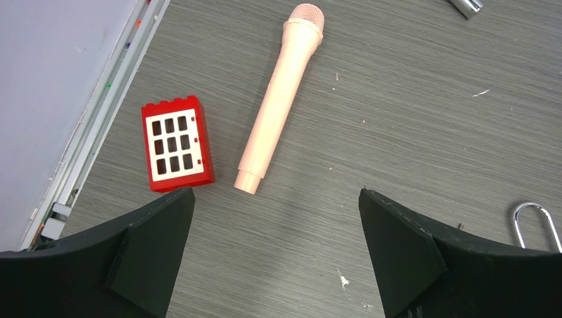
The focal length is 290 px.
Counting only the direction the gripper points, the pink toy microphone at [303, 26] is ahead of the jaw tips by 24.4 centimeters.
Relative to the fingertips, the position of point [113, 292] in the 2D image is lower.
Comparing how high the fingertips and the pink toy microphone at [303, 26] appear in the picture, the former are lower.
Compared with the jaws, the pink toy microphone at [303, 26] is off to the right.
